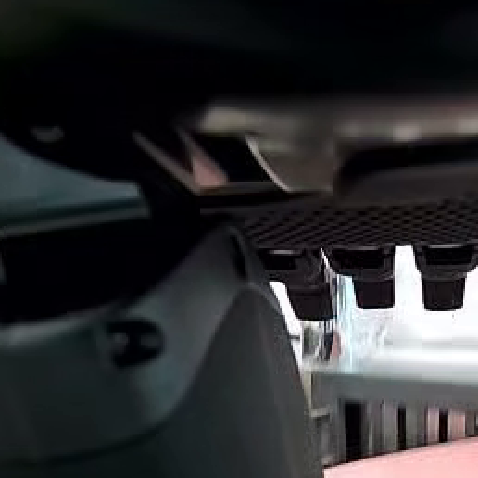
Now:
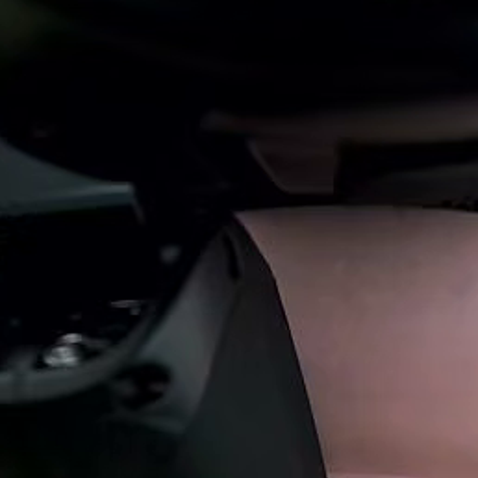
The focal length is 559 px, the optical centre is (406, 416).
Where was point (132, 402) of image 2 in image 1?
on the gripper
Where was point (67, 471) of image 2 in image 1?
on the gripper
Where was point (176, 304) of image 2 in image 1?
on the gripper
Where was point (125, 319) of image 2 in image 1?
on the gripper
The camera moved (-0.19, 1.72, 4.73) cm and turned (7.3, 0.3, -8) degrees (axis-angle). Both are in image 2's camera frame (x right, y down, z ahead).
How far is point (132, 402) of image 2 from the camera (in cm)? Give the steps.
In image 1: it moves with the camera, so can't triangulate
Depth by eye: about 4.5 cm
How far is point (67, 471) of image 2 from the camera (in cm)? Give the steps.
In image 1: it moves with the camera, so can't triangulate
Depth by eye: about 4.6 cm
